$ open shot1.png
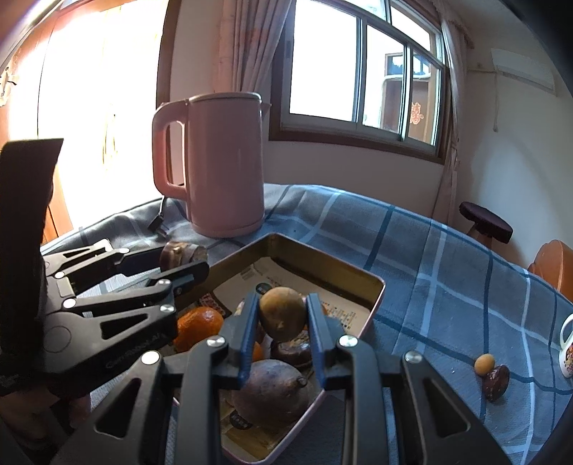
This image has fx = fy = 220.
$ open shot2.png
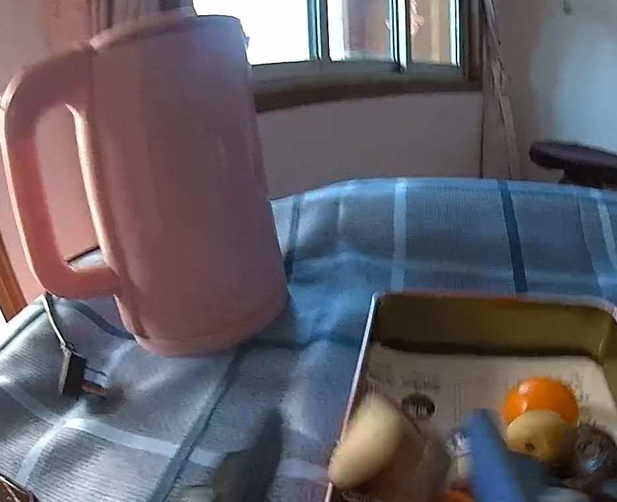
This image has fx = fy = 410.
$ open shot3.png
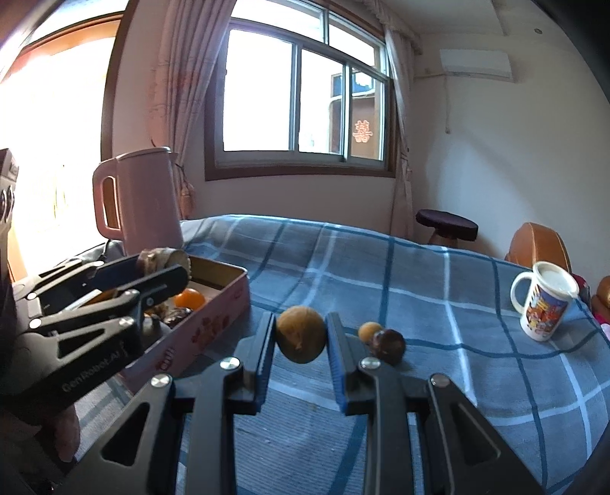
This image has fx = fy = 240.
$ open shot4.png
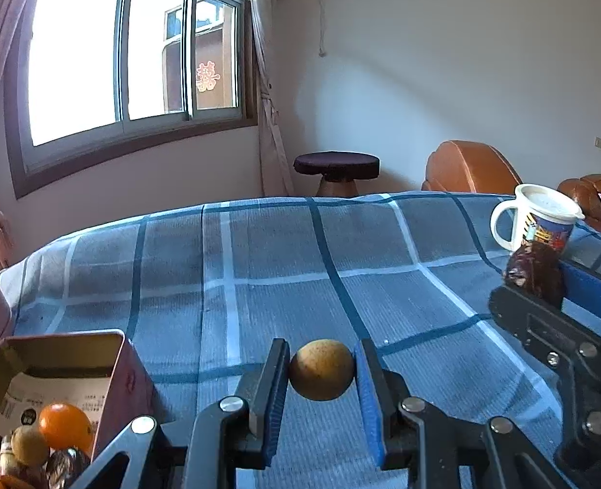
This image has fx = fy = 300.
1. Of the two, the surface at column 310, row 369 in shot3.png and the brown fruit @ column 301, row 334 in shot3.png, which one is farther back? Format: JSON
{"estimate": "surface at column 310, row 369 in shot3.png"}
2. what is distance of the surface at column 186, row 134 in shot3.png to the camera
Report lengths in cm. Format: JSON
{"estimate_cm": 86.3}
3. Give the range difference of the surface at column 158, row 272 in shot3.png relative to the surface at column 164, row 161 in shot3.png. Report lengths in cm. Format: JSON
{"estimate_cm": -24.0}
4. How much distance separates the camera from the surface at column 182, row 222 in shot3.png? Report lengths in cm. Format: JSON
{"estimate_cm": 58.7}
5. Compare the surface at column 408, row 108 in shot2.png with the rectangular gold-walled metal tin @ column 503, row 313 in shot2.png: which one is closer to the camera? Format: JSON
{"estimate": "rectangular gold-walled metal tin @ column 503, row 313 in shot2.png"}
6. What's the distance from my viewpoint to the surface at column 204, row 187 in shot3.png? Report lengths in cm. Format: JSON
{"estimate_cm": 112.2}
